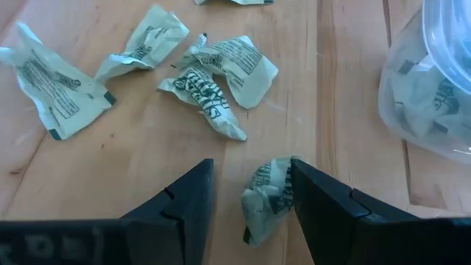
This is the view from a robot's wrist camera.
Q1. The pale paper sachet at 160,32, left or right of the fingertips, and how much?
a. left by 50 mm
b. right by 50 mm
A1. a

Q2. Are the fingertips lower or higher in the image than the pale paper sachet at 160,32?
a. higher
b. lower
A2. b

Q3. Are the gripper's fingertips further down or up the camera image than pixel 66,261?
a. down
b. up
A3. b

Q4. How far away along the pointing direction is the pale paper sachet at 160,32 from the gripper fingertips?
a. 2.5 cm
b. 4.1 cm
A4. b

